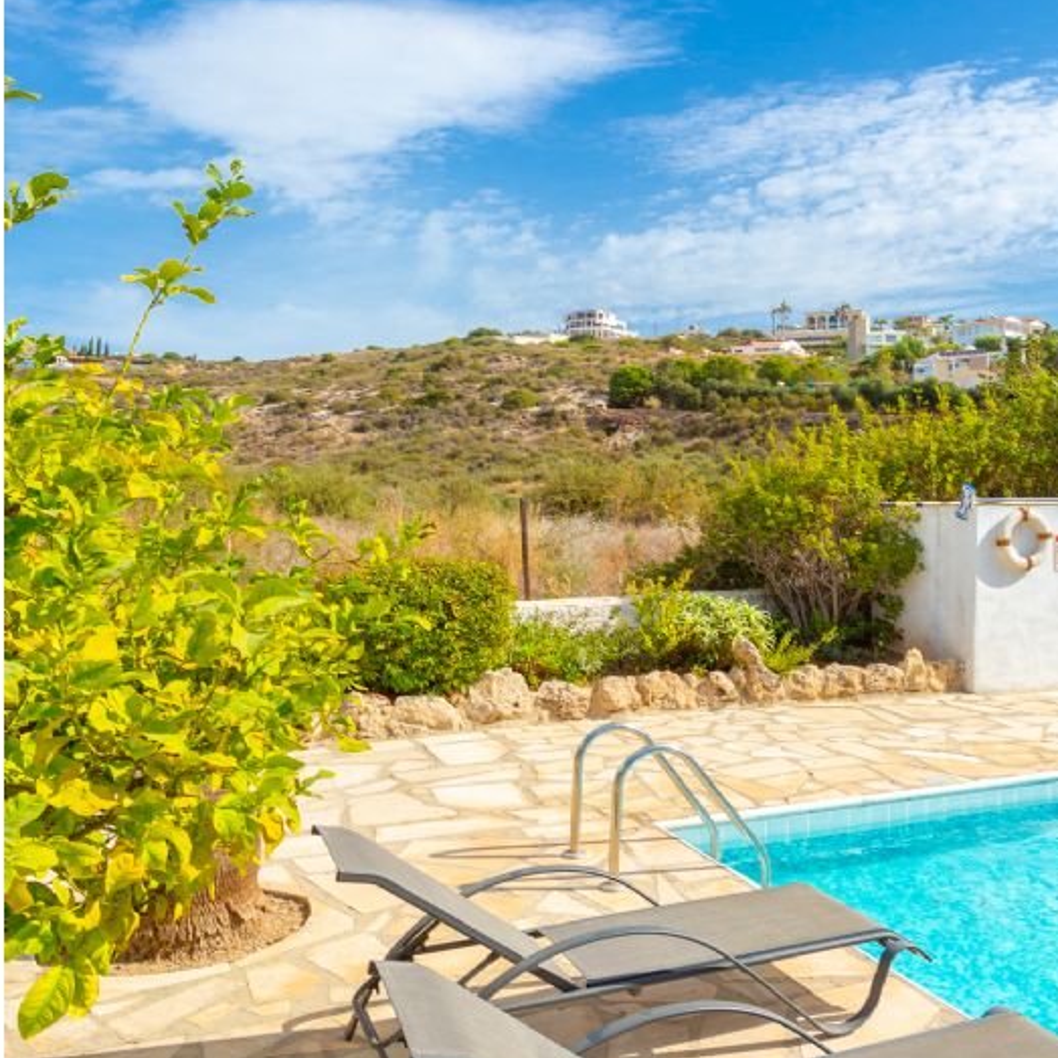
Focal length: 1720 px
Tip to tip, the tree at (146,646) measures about 2.20 m.
